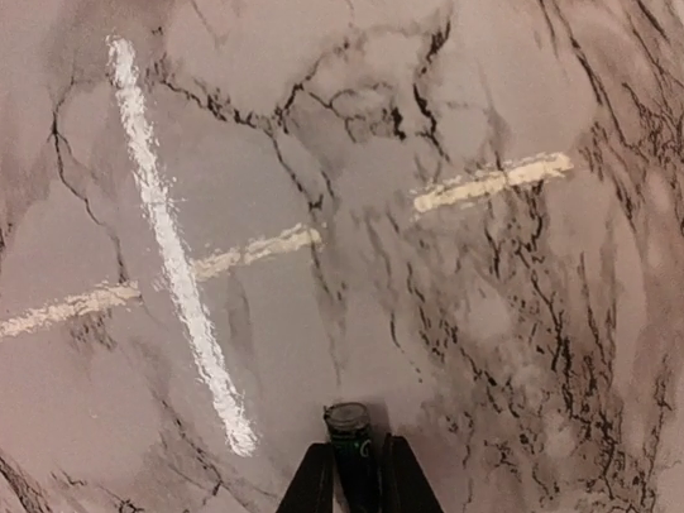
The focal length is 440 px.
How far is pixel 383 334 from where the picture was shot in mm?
93

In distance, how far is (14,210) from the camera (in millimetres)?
96

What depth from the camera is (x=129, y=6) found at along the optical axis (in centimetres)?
8.7

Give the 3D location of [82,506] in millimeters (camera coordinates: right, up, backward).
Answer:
(-83, -80, -107)

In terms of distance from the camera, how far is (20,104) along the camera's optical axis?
92mm

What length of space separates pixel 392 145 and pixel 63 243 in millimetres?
84

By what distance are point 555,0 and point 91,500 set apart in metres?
0.189

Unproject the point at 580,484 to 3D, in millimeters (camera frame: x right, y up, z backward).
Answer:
(65, -63, -96)

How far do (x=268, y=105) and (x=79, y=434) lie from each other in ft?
0.341

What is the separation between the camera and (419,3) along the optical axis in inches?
3.30

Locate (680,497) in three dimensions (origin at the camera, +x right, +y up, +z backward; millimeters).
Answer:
(107, -78, -95)

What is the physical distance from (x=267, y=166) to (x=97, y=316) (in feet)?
0.189

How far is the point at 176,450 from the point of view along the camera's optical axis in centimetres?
10.1

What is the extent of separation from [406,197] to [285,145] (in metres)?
0.028

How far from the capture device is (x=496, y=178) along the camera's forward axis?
8.8 cm

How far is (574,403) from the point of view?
9.3 centimetres

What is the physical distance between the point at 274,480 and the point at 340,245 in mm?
62

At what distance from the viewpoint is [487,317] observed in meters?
0.091
